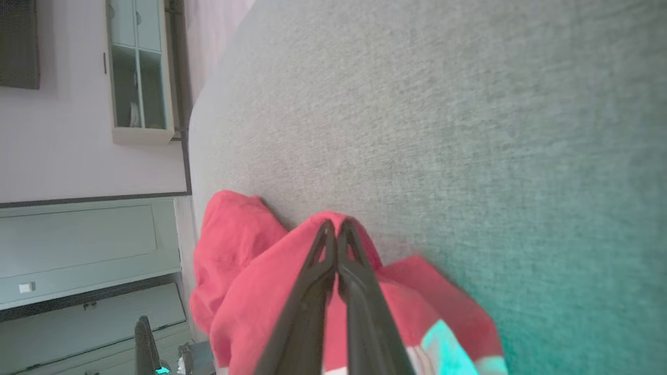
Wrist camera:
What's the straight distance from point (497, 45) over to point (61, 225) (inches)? Approx. 134.0 in
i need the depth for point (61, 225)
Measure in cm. Approx. 228.3 cm
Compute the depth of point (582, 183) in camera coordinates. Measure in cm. Approx. 6.8 cm
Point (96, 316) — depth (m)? Approx. 2.745 m
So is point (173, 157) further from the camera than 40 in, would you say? Yes
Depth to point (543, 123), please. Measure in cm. Approx. 7.3 cm
